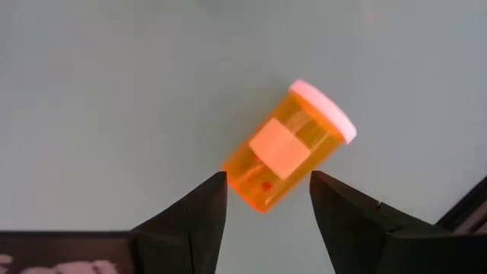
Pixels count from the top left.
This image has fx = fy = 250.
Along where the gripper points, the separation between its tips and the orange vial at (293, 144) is two centimetres.
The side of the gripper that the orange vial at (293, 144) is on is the right.
